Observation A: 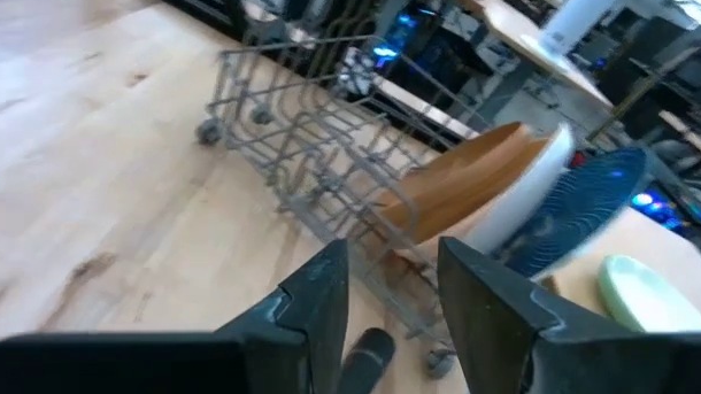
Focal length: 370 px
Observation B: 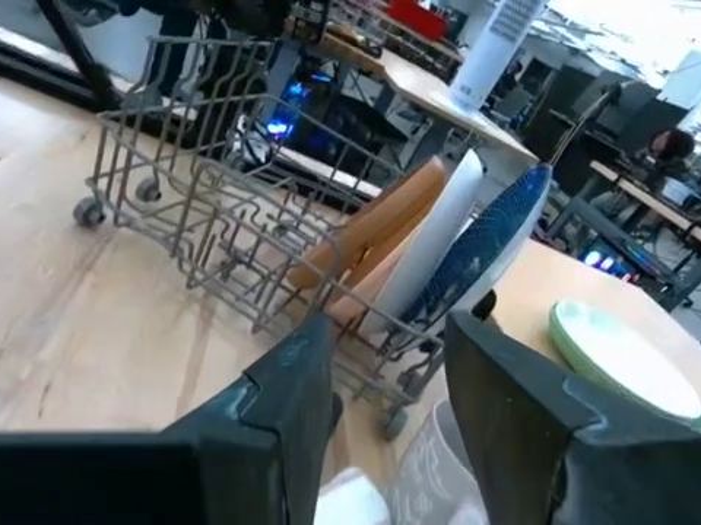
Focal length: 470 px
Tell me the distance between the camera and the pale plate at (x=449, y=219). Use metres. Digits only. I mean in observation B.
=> 0.355
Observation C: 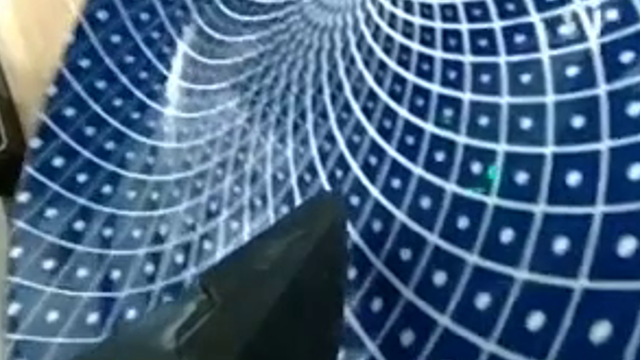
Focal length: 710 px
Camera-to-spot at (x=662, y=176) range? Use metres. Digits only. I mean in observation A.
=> 2.685
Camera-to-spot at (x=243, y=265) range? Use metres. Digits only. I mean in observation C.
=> 0.079
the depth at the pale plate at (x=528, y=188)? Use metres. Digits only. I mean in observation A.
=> 0.284
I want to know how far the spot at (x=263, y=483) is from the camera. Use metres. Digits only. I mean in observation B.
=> 0.051
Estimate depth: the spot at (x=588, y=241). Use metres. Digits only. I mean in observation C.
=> 0.085
